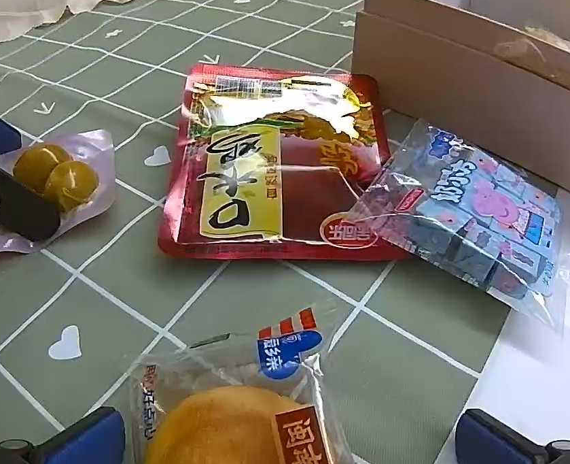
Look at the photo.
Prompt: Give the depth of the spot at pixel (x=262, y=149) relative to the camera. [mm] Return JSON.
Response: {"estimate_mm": 212}

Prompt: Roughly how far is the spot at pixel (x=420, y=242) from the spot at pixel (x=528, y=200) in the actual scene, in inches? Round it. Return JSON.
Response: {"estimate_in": 2}

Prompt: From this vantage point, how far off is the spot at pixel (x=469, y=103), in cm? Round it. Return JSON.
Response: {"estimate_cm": 24}

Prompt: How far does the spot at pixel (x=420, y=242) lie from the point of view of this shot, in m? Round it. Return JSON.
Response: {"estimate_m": 0.18}

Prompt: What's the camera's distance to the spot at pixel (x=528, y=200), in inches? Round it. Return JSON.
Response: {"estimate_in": 8}

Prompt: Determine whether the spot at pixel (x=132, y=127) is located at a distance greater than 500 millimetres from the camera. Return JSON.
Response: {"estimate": false}

